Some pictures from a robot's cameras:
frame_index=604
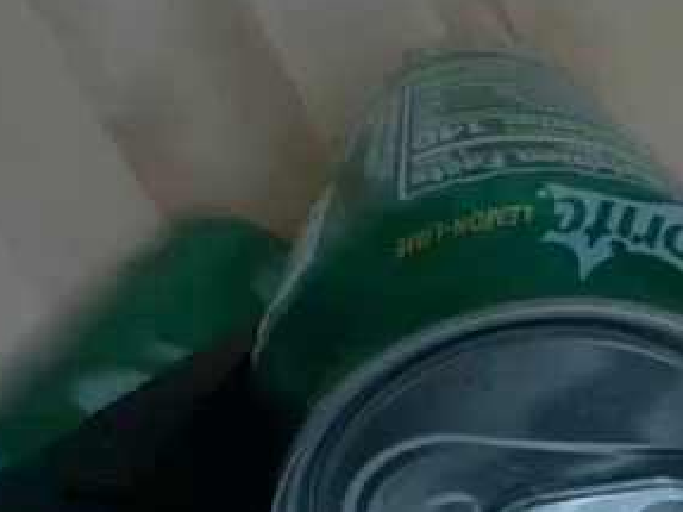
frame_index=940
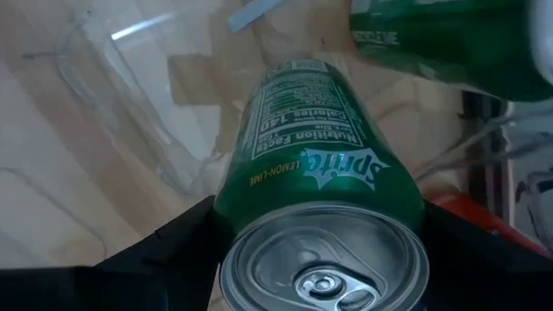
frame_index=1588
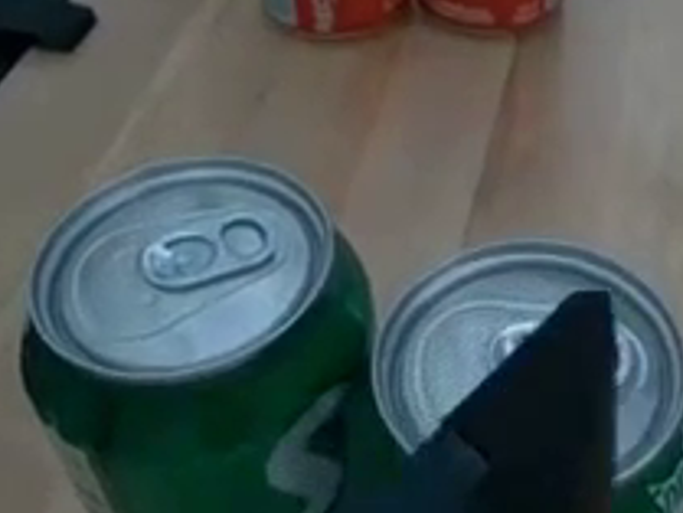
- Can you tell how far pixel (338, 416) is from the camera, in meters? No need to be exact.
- approx. 0.21 m
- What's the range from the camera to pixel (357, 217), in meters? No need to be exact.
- approx. 0.38 m
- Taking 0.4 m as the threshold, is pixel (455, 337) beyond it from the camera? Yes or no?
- no
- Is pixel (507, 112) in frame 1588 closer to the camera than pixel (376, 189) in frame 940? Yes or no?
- no
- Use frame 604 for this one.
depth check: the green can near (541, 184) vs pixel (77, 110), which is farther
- pixel (77, 110)
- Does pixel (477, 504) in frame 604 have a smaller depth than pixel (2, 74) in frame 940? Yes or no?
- yes
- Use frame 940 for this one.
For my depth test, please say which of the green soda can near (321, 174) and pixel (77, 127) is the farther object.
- pixel (77, 127)
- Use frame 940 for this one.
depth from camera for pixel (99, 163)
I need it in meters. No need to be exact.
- approx. 0.21 m
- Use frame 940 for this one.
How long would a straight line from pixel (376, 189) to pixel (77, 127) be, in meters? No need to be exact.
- approx. 0.20 m
